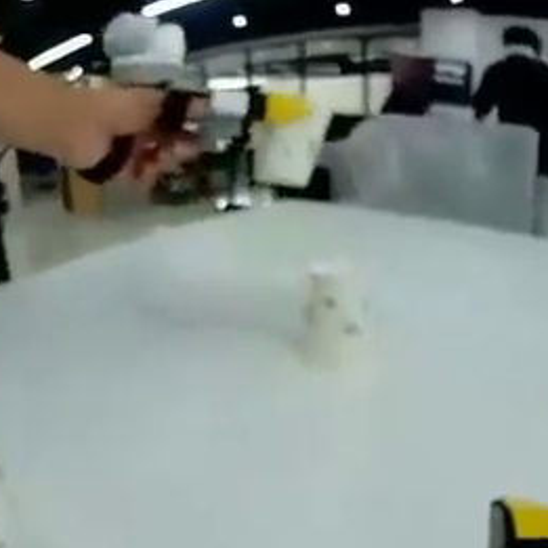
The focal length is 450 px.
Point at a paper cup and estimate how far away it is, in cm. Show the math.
Location: (336, 330)
Endpoints: (335, 263), (335, 366)
Size in the image = 366 - 263 = 103 px
True size ≈ 9.1 cm
Depth = focal length · true size / size in the image = 450 · 9.1 / 103 = 39.8 cm
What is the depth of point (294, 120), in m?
0.375
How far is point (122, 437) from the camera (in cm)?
30.8
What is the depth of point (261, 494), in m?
0.252
